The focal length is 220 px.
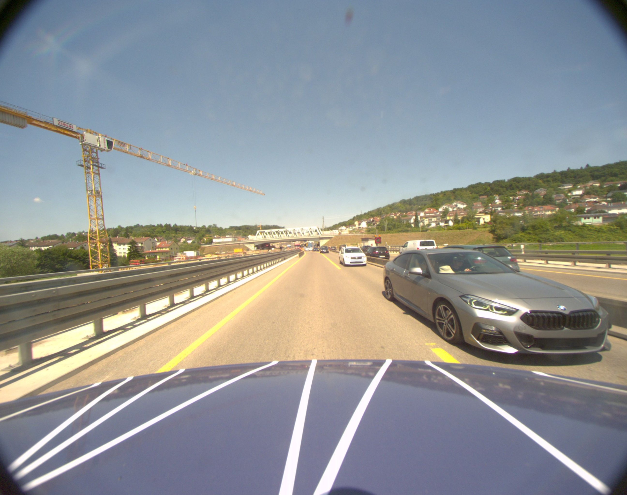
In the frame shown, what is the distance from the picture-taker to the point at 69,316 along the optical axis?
3272 millimetres

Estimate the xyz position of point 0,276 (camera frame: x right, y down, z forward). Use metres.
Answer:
(-67.80, 5.72, 47.45)

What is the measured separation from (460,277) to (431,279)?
0.55 m

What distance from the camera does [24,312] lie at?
2764 millimetres

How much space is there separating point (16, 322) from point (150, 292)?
2182mm

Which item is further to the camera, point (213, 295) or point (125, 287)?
point (213, 295)

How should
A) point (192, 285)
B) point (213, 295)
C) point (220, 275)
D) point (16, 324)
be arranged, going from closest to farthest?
point (16, 324)
point (192, 285)
point (213, 295)
point (220, 275)

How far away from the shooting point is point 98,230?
142 feet

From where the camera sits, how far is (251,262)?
1290 cm

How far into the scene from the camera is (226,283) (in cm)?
984

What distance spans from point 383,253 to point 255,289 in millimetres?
14176

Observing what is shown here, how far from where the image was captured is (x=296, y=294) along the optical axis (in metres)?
7.79

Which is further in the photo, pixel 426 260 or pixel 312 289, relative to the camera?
pixel 312 289

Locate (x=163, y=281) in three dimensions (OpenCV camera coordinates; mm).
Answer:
(-3643, 766, 5310)

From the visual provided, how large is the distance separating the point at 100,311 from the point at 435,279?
20.1 feet

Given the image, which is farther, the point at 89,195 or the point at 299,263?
the point at 89,195

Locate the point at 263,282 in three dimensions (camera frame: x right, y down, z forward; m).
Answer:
(-2.52, 1.62, 10.85)

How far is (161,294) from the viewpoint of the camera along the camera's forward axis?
5.21 meters

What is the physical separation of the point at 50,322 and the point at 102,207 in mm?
58048

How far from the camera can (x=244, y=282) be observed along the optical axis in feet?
35.3

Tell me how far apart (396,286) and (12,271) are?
284ft

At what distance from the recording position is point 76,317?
335 cm

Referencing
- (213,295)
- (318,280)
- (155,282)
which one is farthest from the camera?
(318,280)
